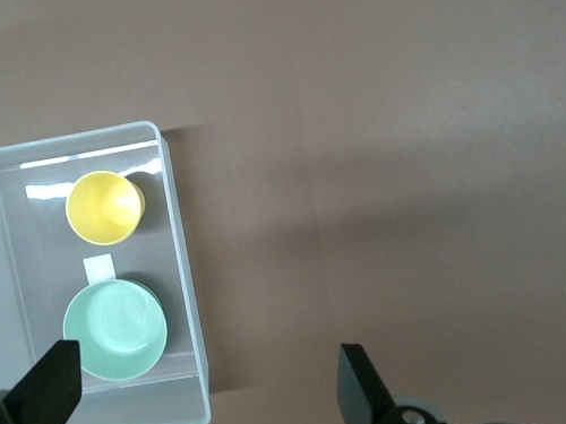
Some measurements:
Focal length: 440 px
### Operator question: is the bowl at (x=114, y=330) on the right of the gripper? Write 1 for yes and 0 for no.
0

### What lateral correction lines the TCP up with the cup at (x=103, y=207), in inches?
Roughly 5.9 inches to the left.

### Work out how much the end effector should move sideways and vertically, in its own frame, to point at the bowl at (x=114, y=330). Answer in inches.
Go 5.7 inches to the left and 5.2 inches down.

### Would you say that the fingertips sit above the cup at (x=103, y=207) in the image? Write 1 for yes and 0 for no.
0.

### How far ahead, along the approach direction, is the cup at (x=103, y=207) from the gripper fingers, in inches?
Around 14.0 inches forward.

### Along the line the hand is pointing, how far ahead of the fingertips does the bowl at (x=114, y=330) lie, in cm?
Still 36.9 centimetres.

